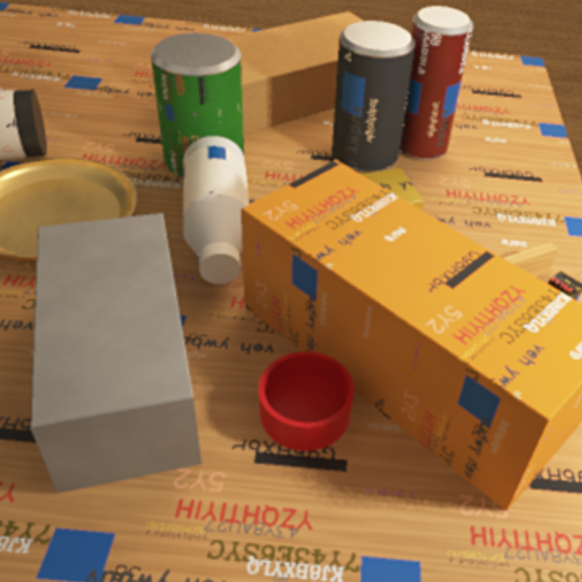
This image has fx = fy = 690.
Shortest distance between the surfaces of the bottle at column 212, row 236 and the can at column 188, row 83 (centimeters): 0.5 cm
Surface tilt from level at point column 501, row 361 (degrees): 0°
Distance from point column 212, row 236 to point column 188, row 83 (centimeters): 13.9 cm
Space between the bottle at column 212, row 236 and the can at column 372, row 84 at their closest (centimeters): 9.4 cm
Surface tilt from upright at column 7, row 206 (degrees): 90°
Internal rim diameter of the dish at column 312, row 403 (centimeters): 5.3 cm
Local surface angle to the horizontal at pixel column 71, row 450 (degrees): 90°
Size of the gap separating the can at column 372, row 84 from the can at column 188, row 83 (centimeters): 8.5 cm
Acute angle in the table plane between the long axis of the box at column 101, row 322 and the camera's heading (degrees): 14°
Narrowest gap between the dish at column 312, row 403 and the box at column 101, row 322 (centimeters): 4.0 cm
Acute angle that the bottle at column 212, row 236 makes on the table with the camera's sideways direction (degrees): 84°
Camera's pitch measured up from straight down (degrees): 46°
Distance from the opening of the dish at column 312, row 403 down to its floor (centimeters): 1.9 cm
